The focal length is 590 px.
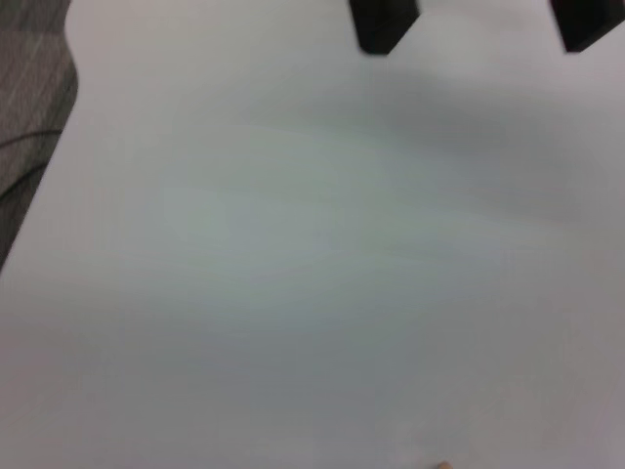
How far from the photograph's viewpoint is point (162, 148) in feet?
0.886

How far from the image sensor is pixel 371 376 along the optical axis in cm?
22.4

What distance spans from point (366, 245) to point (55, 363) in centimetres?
12.9

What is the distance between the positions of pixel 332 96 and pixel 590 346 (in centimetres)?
15.9

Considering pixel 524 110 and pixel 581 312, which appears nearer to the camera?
pixel 581 312

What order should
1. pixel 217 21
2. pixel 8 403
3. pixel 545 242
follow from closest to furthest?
pixel 8 403
pixel 545 242
pixel 217 21

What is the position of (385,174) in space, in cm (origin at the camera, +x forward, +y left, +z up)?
(26.7, -3.0, 2.8)

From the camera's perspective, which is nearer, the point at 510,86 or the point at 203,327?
the point at 203,327

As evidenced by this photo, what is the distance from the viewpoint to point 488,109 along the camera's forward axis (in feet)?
0.941

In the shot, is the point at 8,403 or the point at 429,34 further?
the point at 429,34

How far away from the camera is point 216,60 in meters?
0.297

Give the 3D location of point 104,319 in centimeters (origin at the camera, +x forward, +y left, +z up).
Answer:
(23.1, 8.3, -3.2)

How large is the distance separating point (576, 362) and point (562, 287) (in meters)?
0.031

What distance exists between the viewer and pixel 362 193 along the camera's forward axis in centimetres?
26.2

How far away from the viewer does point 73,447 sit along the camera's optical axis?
20.8 cm

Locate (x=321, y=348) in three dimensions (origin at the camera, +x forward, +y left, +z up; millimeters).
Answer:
(228, -1, -43)

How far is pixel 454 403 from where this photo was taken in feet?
0.723

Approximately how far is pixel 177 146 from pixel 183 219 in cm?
3.9

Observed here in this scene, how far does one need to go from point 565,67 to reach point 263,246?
18.0cm

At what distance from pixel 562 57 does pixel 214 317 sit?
8.58 inches

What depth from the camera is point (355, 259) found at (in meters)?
0.247

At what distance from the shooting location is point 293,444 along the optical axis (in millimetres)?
211

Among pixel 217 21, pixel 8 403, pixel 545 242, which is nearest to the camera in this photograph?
pixel 8 403
